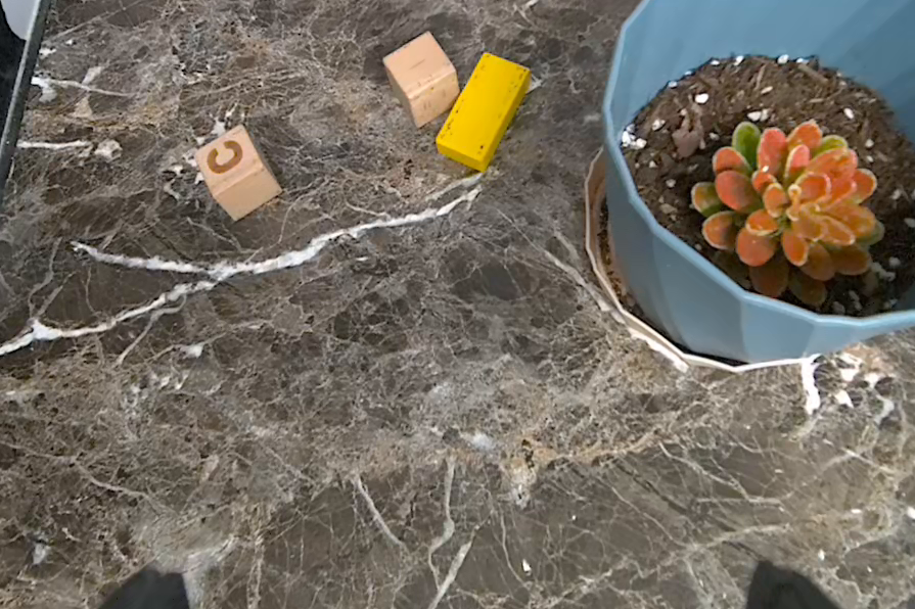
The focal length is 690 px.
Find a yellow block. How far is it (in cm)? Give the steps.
Position in the image: (499, 81)
Edges: (457, 161), (509, 62)
Size in pixels = √((509 − 457)² + (161 − 62)²) = 112 px
True size ≈ 6.0 cm
Depth = focal length × true size ÷ size in pixels = 690 × 6.0 ÷ 112 = 37.0 cm
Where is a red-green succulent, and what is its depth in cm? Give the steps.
Position in the image: (785, 195)
Edges: (741, 261), (851, 149)
Size in pixels = √((851 − 741)² + (261 − 149)²) = 157 px
True size ≈ 5.4 cm
Depth = focal length × true size ÷ size in pixels = 690 × 5.4 ÷ 157 = 23.7 cm
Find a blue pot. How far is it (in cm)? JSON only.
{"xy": [833, 0], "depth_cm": 26.4}
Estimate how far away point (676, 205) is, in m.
0.275
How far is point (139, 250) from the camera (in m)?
0.374
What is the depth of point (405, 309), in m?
0.344
